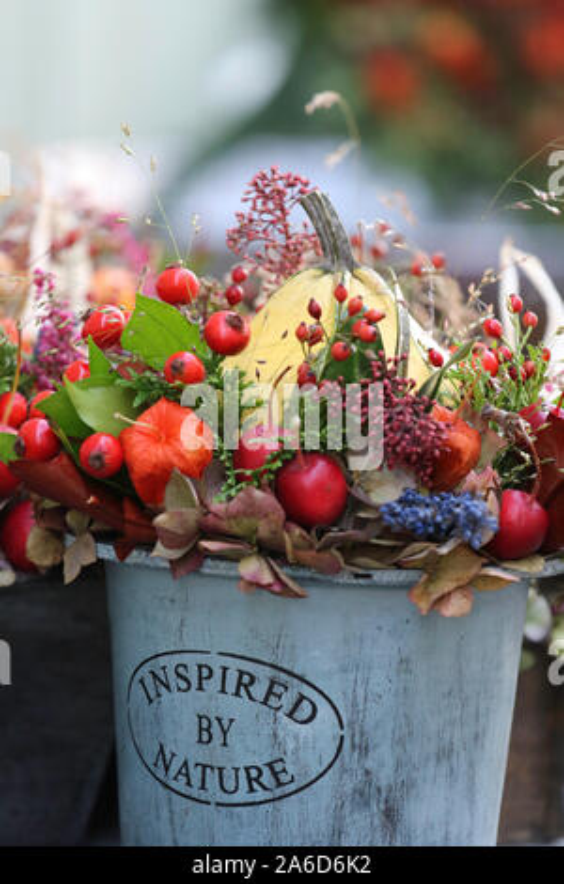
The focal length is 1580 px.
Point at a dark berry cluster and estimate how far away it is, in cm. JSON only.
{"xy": [407, 422], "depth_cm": 68.0}
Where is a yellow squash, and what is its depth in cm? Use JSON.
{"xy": [320, 286], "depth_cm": 77.9}
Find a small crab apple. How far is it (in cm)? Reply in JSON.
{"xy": [313, 489], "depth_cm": 69.2}
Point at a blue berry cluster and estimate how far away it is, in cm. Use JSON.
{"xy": [440, 516], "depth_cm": 68.2}
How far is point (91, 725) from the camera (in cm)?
87.7
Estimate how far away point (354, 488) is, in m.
0.699
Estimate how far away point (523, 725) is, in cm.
93.0
